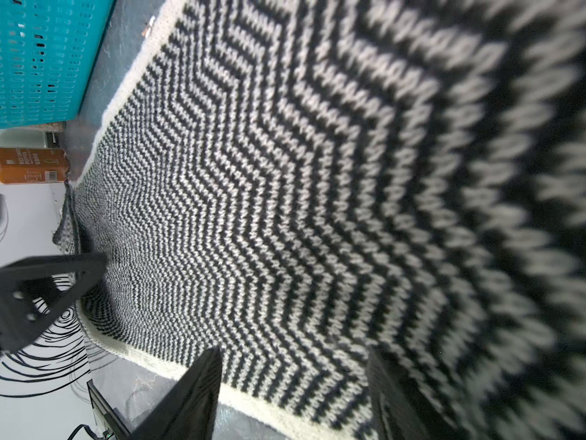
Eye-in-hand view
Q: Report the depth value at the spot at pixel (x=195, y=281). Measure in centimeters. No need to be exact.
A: 17 cm
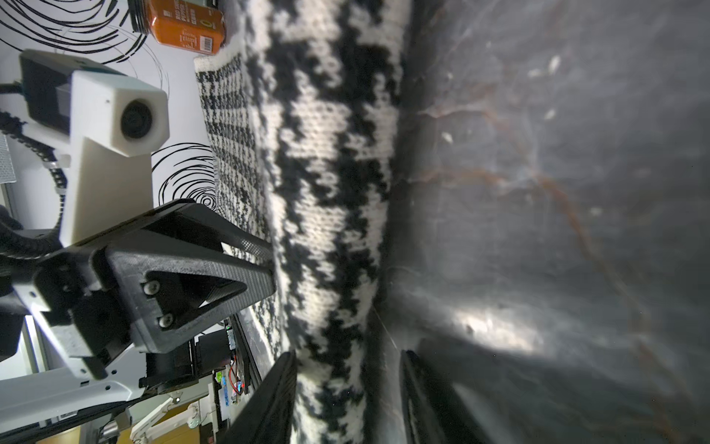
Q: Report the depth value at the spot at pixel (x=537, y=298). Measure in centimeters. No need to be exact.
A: 6 cm
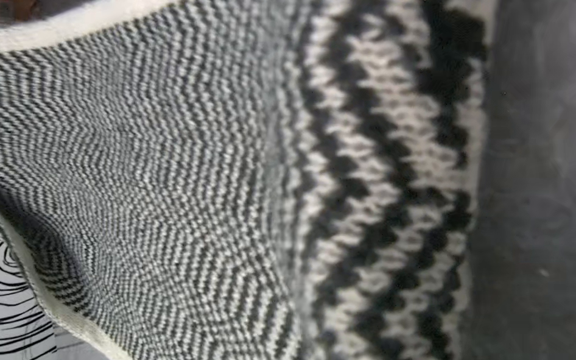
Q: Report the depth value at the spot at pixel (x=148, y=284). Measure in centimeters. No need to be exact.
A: 21 cm
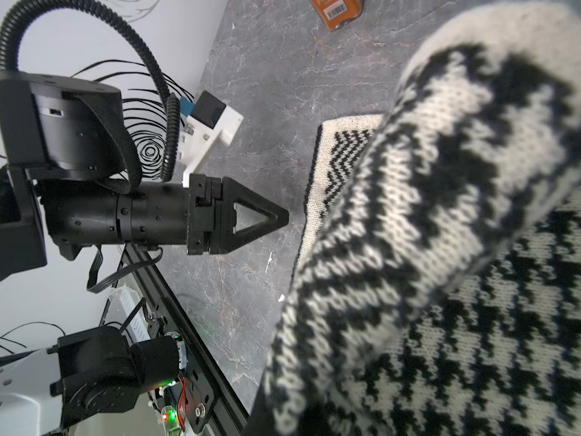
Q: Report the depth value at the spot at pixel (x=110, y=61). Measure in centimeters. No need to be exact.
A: 44 cm
